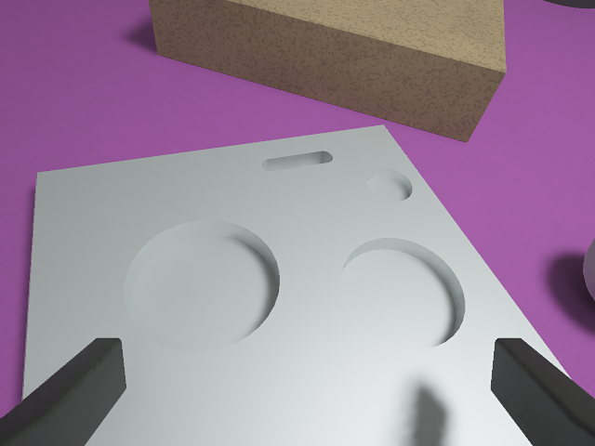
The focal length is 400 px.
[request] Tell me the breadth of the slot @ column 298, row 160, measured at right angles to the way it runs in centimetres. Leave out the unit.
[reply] 0.8
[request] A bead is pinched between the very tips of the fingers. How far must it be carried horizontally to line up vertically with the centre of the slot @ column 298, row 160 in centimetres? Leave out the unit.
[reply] 9.8
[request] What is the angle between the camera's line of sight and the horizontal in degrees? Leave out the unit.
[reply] 50
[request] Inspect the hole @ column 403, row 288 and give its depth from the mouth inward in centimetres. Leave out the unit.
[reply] 0.8
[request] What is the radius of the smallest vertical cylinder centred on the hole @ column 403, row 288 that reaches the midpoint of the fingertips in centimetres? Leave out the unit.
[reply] 5.2
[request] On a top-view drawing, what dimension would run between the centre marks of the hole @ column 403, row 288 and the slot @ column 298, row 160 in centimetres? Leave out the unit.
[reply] 7.3
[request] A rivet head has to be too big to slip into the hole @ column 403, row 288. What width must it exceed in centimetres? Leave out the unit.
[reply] 4.5
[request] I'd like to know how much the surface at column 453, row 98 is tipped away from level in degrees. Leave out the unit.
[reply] 90
